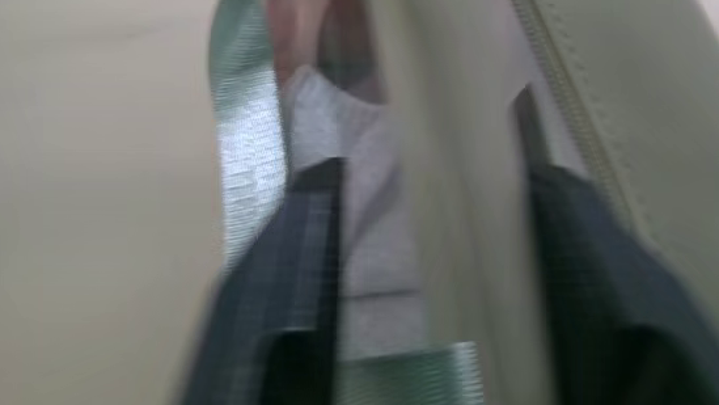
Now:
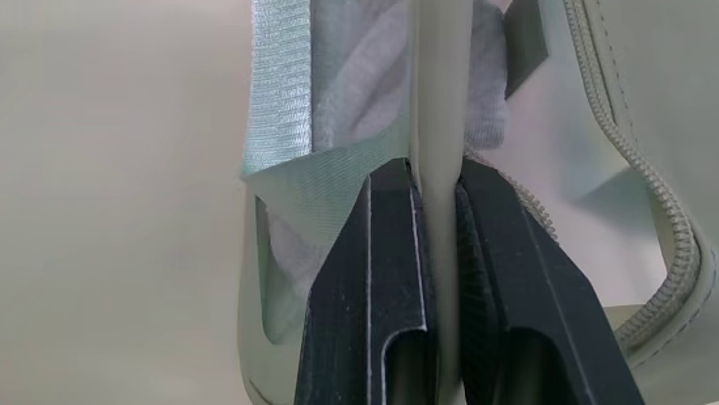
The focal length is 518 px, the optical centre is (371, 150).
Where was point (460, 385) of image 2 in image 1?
on the gripper
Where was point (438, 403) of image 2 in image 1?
on the gripper
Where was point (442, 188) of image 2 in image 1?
moved
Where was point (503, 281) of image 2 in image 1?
on the gripper
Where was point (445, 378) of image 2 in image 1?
on the gripper
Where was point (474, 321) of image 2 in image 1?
on the gripper
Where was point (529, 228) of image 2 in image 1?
on the gripper
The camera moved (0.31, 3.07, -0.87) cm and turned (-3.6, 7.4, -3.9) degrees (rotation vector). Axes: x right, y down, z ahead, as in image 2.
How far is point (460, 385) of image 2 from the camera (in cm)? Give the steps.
Match in image 1: it moves with the camera, so can't triangulate
Estimated depth ≈ 7.0 cm
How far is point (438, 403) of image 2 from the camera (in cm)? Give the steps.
Match in image 1: it moves with the camera, so can't triangulate
Estimated depth ≈ 6.8 cm
